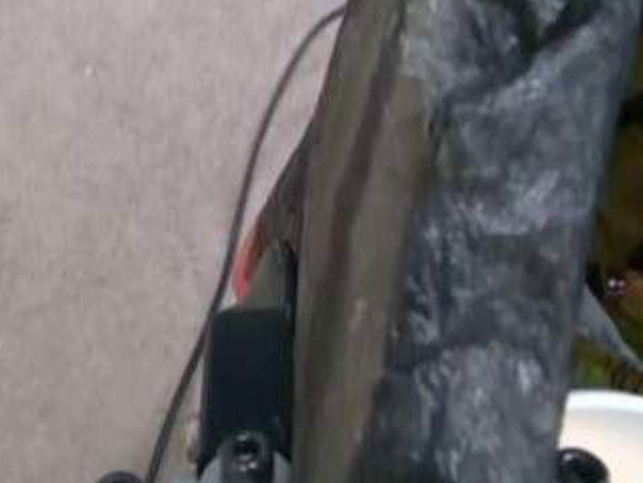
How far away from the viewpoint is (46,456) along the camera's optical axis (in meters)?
0.436

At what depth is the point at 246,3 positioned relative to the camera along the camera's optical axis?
69.9cm

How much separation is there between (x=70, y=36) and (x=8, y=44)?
0.187 ft

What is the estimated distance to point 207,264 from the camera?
0.553m

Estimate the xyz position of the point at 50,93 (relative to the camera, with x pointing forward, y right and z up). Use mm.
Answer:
(584, -247, 102)

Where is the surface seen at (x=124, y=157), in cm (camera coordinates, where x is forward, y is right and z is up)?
(57.3, -17.5, 5.6)

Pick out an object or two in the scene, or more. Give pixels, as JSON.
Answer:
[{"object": "dark crinkled bag liner", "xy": [464, 293]}]

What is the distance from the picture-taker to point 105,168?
564 millimetres

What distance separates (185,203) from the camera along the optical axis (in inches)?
22.68

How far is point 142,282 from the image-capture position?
52.2 cm

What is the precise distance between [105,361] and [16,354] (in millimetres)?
64

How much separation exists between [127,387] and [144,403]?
0.016 metres

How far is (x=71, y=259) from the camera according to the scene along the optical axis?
0.516 m

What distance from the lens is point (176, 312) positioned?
0.522 m
